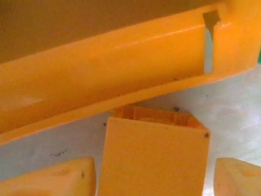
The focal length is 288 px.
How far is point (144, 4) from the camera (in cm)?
11.4
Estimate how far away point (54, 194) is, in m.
0.07
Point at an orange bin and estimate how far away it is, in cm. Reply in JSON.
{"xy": [64, 87], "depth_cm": 7.7}
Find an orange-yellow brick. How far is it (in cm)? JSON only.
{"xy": [151, 189], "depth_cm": 8.6}
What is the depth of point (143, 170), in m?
0.09
